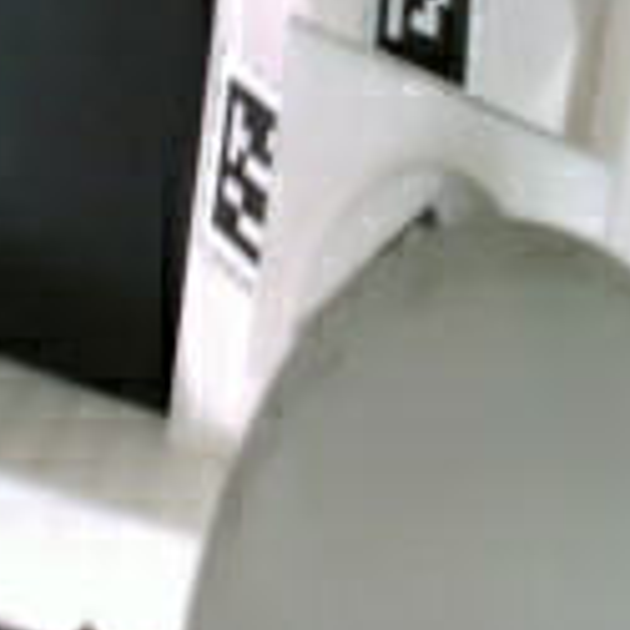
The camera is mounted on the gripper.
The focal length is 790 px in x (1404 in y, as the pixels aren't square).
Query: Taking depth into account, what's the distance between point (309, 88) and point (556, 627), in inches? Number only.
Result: 3.1
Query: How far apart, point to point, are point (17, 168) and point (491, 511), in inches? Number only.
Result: 6.2
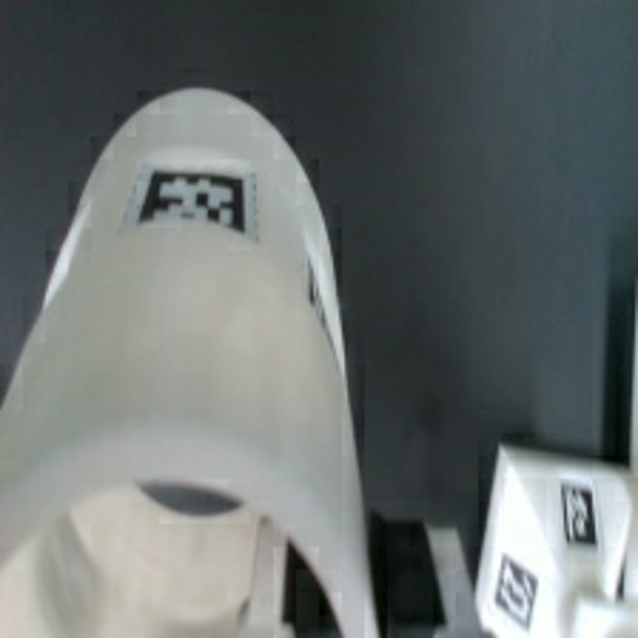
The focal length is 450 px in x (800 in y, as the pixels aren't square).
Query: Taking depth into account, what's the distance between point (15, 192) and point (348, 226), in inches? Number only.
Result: 6.3
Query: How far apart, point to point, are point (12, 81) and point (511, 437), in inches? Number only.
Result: 10.9
